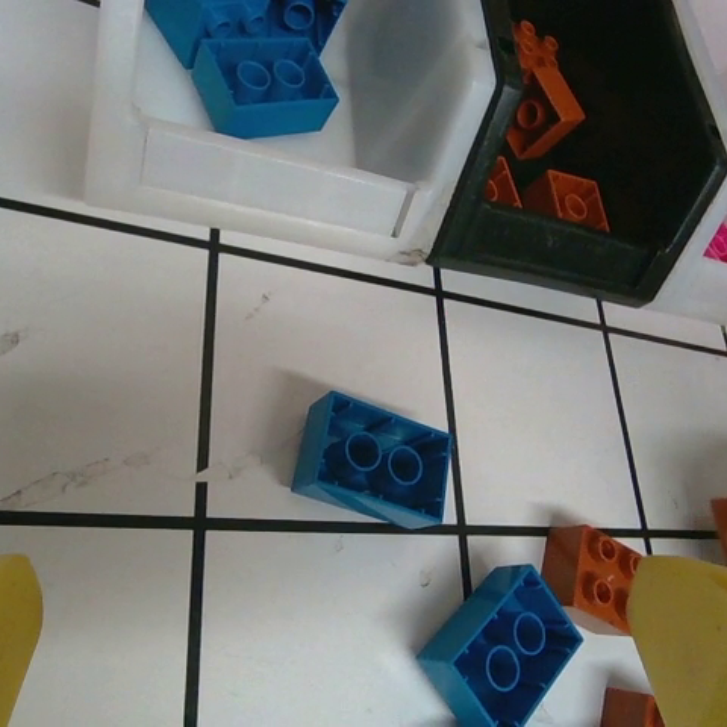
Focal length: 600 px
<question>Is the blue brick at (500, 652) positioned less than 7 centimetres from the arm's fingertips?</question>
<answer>no</answer>
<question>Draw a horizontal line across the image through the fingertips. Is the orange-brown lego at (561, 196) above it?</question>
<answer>yes</answer>
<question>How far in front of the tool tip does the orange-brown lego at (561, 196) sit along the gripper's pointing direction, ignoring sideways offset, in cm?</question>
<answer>22.3 centimetres</answer>
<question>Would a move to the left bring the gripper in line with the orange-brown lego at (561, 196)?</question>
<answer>no</answer>
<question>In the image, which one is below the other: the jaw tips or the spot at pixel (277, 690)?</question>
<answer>the spot at pixel (277, 690)</answer>
